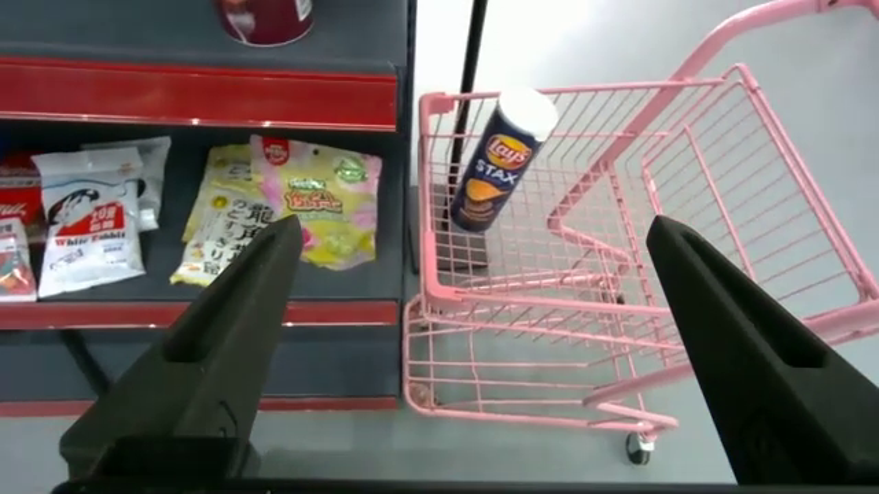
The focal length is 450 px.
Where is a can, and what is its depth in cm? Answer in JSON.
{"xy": [523, 121], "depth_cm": 47.5}
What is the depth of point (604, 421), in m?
1.00
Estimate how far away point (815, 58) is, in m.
2.05
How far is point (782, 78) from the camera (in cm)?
196.8
